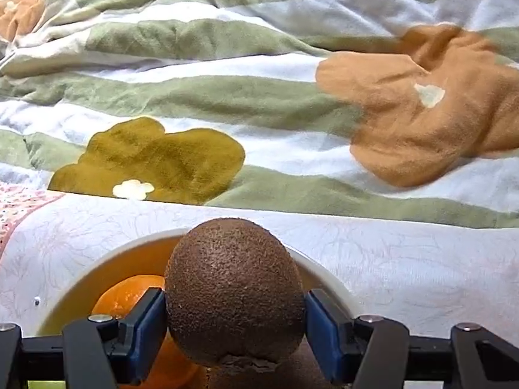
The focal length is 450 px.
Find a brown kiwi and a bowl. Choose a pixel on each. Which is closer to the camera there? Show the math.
Brown kiwi: at (233, 288), depth ≈ 12.7 cm
Bowl: at (143, 255), depth ≈ 24.0 cm
Depths: 12.7 < 24.0
Answer: brown kiwi
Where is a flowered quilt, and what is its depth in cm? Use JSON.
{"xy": [450, 52], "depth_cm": 51.3}
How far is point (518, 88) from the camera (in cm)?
43.8
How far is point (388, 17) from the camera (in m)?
0.557
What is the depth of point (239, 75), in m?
0.577
